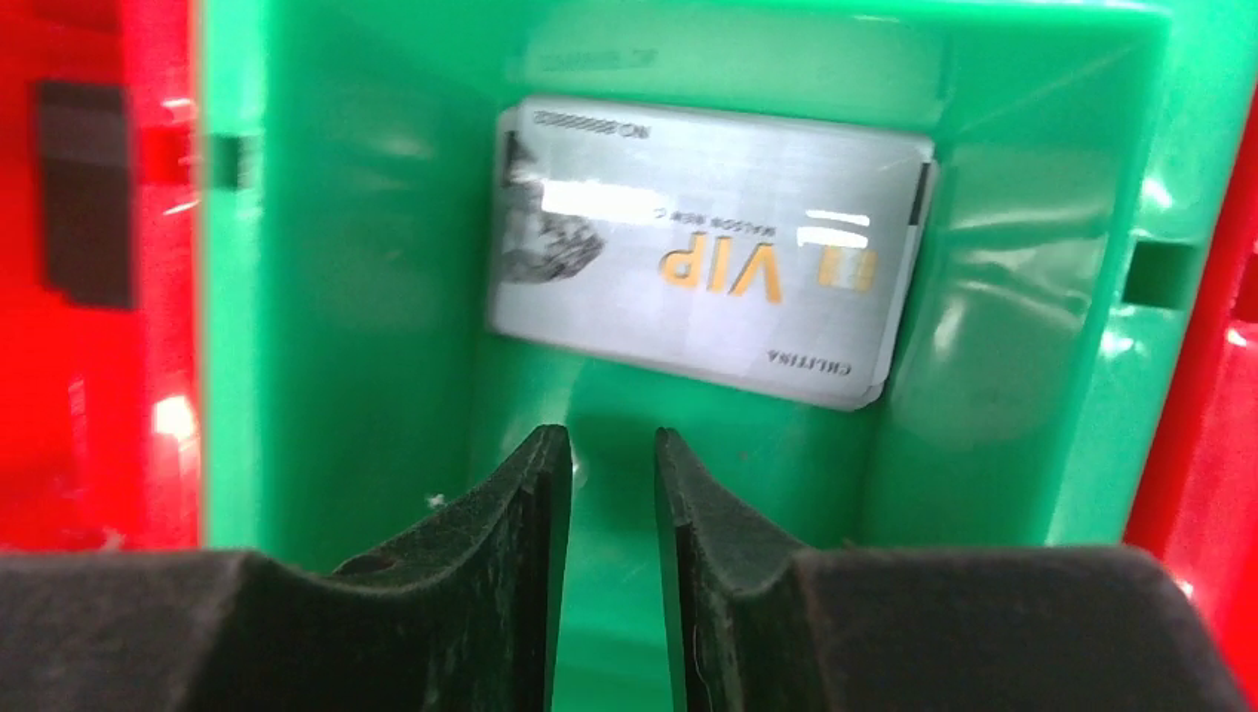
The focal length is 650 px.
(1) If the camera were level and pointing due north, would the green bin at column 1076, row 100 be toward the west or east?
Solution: East
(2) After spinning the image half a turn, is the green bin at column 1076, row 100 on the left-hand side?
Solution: Yes
